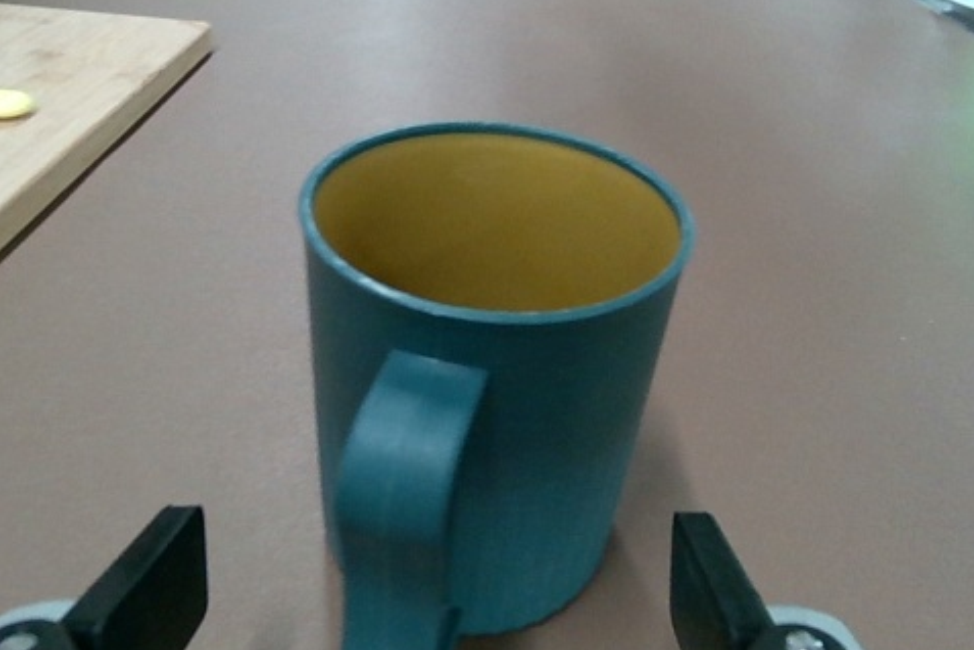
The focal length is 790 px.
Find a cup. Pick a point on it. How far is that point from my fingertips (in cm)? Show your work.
Where the fingertips would meet: at (442, 524), depth ≈ 16.4 cm
Cup: at (497, 266), depth ≈ 21.7 cm
Ahead = object depth - fingertip depth = 21.7 - 16.4 = 5.3 cm
Right of the fingertips ≈ 1.2 cm
Down from the fingertips ≈ -5.1 cm
Straight-line distance = sqrt(ahead^2 + right^2 + down^2) = sqrt(5.3^2 + 1.2^2 + (-5.1)^2) = 7.5 cm
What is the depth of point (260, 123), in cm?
41.1
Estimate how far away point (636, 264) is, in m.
0.189
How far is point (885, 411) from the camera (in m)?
0.261
